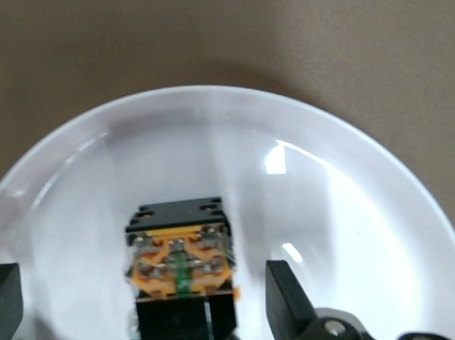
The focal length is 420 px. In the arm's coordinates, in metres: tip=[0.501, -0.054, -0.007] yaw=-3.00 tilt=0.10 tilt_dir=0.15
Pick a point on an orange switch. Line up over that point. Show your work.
Orange switch: pixel (181, 271)
Going straight down, the gripper lands at: (143, 268)
Offset right in the picture ≈ 0.017 m
Offset up in the picture ≈ 0.015 m
Picture right, in the arm's axes = (cos(yaw), sin(yaw)) = (cos(-3.00), sin(-3.00)) = (-0.990, -0.141)
Picture up, in the arm's axes = (-sin(yaw), cos(yaw)) = (0.141, -0.990)
Move = offset right × picture right + offset up × picture up = 0.017 × (-0.990, -0.141) + 0.015 × (0.141, -0.990) = (-0.015, -0.017) m
Goal = tip + move = (0.501, -0.054) + (-0.015, -0.017) = (0.486, -0.071) m
Distance to move = √((-0.015)² + (-0.017)²) = 0.023 m
Lined up before moving (within 0.02 m)? 0.023 ≥ 0.02, so no
